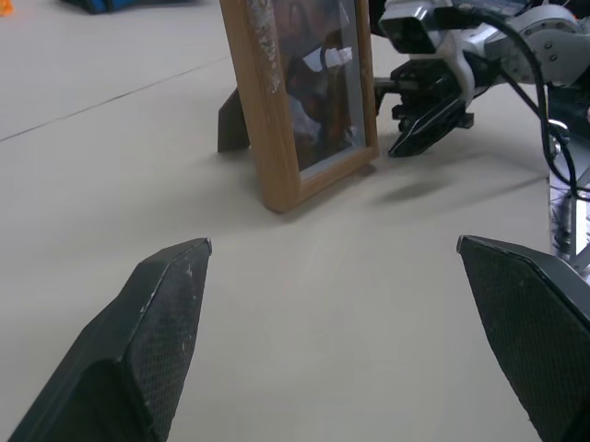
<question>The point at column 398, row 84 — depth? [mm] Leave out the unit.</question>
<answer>292</answer>
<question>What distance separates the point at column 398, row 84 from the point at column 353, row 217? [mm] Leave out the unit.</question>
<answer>121</answer>
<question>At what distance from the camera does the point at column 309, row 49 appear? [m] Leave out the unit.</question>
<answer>0.226</answer>
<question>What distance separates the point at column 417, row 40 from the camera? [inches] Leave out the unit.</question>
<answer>10.1</answer>
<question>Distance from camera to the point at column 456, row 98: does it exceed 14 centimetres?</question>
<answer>Yes</answer>
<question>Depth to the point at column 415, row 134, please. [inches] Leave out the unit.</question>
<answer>10.8</answer>
